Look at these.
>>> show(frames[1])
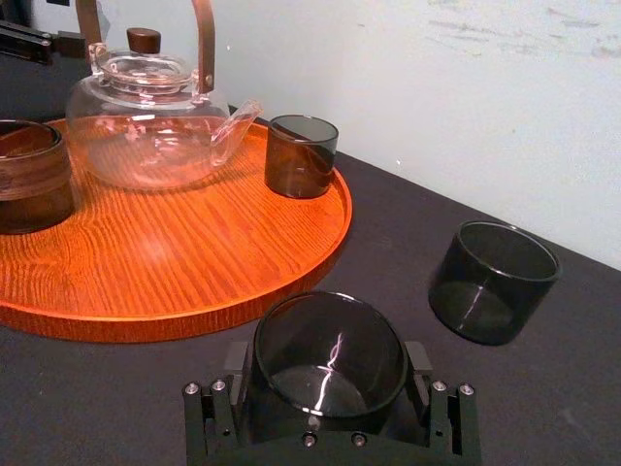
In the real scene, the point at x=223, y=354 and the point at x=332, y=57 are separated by 38.0 cm, point to point.
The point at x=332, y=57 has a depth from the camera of 45.9 cm.
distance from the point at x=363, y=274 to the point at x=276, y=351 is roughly 12.9 cm
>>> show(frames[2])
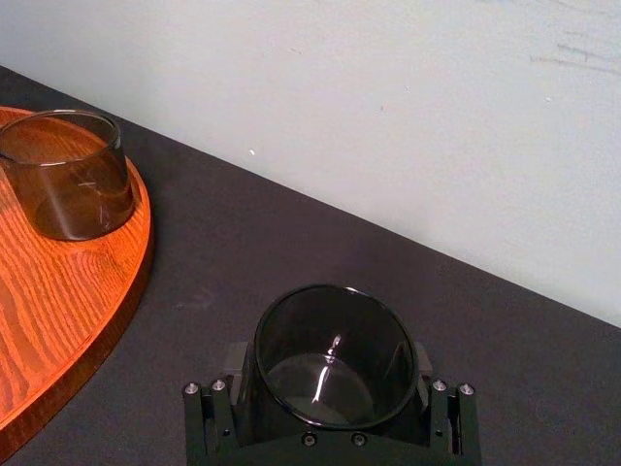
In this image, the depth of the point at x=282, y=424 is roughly 14.5 cm.
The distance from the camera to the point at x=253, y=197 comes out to 32.1 cm.
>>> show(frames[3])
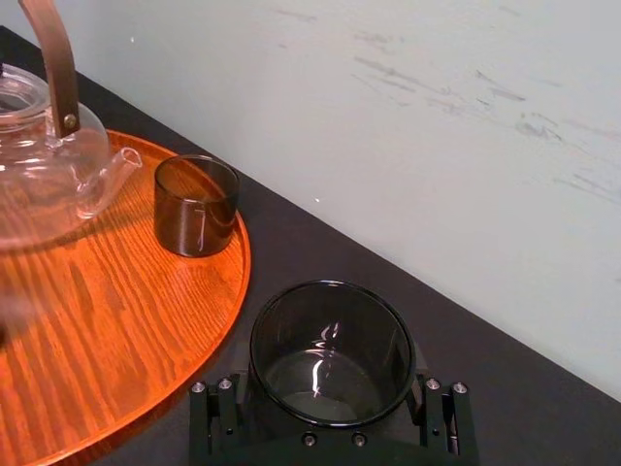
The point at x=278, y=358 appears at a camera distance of 18.6 cm.
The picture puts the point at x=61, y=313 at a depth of 24.9 cm.
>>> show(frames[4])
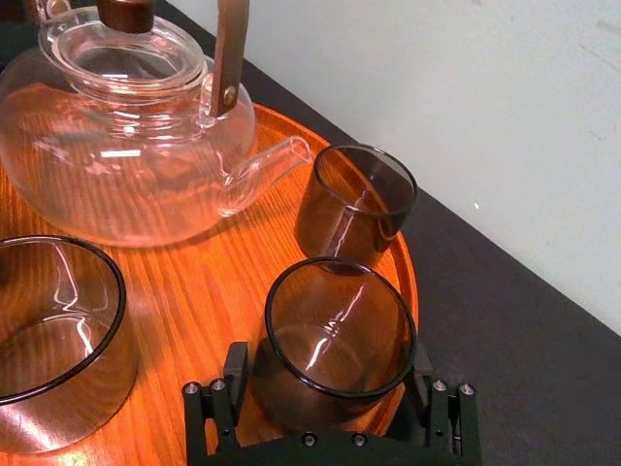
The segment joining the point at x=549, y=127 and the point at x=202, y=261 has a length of 26.0 cm.
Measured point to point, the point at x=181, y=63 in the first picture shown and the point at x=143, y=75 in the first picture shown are 4.7 cm apart.
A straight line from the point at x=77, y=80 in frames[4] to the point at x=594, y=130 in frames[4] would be 31.1 cm long.
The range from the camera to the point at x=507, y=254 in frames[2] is 28.1 cm.
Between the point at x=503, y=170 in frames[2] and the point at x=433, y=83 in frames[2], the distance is 7.3 cm.
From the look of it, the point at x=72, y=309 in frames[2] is 21.2 cm from the camera.
